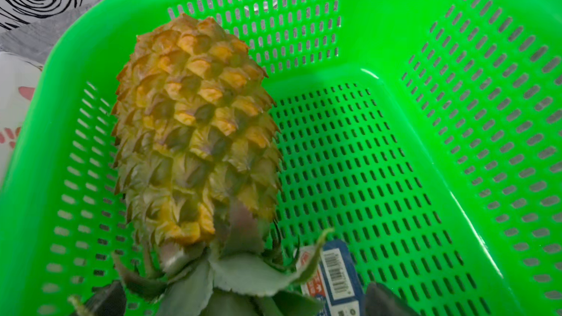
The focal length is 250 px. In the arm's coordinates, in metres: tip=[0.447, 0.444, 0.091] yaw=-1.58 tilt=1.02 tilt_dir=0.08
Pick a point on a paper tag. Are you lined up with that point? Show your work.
Paper tag: pixel (334, 298)
Going straight down, the gripper lands at: (246, 295)
Offset right in the picture ≈ 0.043 m
Offset up in the picture ≈ 0.002 m
Picture right, in the arm's axes = (cos(yaw), sin(yaw)) = (cos(-1.58), sin(-1.58)) = (-0.009, -1.000)
Picture up, in the arm's axes = (-sin(yaw), cos(yaw)) = (1.000, -0.009)
Move = offset right · picture right + offset up · picture up = 0.043 · (-0.009, -1.000) + 0.002 · (1.000, -0.009) = (0.002, -0.043) m
Target = tip + move = (0.447, 0.444) + (0.002, -0.043) = (0.449, 0.401) m
Length of the move = √(0.002² + (-0.043)²) = 0.043 m
Lined up (within 0.02 m)? 0.043 ≥ 0.02, so no
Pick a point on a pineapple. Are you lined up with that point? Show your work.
Pineapple: pixel (199, 131)
Going straight down, the gripper lands at: (246, 295)
Offset right in the picture ≈ -0.018 m
Offset up in the picture ≈ 0.057 m
Picture right, in the arm's axes = (cos(yaw), sin(yaw)) = (cos(-1.58), sin(-1.58)) = (-0.009, -1.000)
Picture up, in the arm's axes = (-sin(yaw), cos(yaw)) = (1.000, -0.009)
Move = offset right · picture right + offset up · picture up = -0.018 · (-0.009, -1.000) + 0.057 · (1.000, -0.009) = (0.057, 0.017) m
Target = tip + move = (0.447, 0.444) + (0.057, 0.017) = (0.504, 0.461) m
Length of the move = √(0.057² + 0.017²) = 0.059 m
Lined up (within 0.02 m)? 0.059 ≥ 0.02, so no
